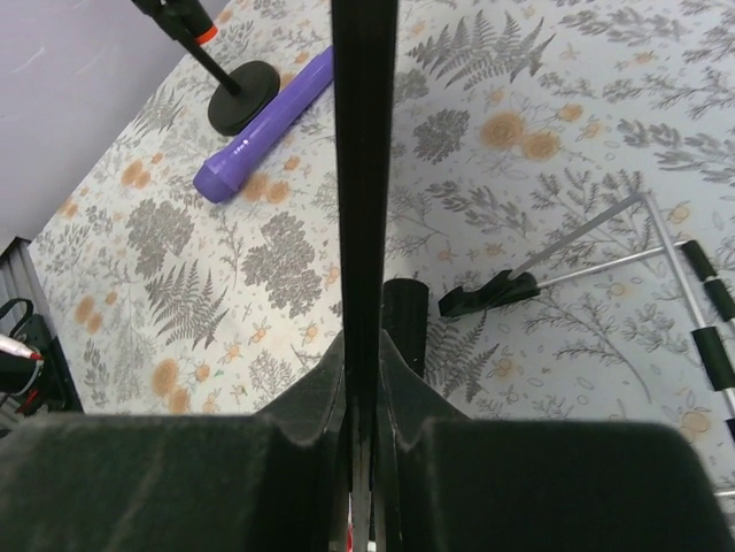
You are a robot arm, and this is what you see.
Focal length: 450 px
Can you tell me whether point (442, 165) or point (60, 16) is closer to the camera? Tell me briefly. I'd say point (442, 165).
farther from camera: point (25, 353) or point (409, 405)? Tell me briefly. Point (25, 353) is deeper.
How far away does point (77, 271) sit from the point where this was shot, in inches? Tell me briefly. Depth: 25.7 inches.
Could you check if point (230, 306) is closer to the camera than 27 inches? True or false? true
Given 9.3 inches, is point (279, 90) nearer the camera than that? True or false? false
